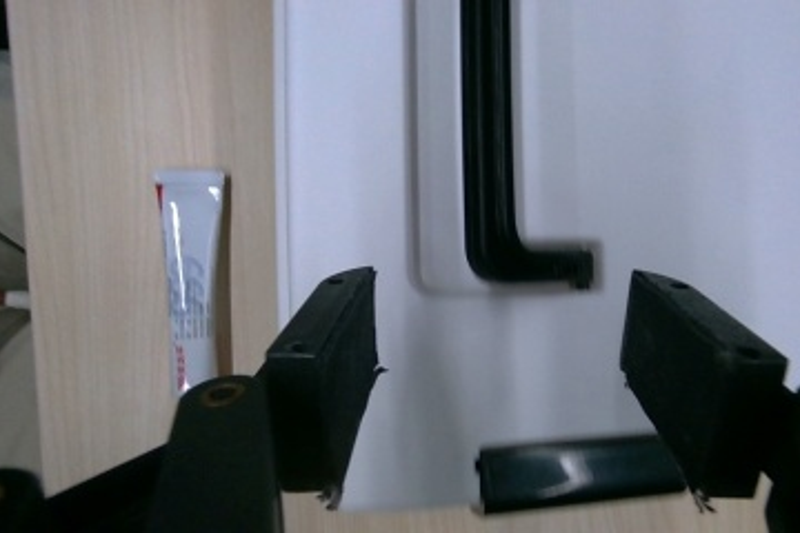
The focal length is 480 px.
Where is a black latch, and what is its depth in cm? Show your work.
Position in the image: (576, 467)
Endpoints: (577, 441), (583, 503)
Size in pixels = √((583 - 577)² + (503 - 441)²) = 62 px
Actual size ≈ 1.9 cm
Depth = focal length · actual size / size in pixels = 480 · 1.9 / 62 = 14.7 cm
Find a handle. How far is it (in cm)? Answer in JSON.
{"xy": [494, 167], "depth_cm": 13.7}
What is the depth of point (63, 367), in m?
0.250
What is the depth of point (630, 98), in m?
0.145
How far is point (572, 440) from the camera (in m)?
0.145
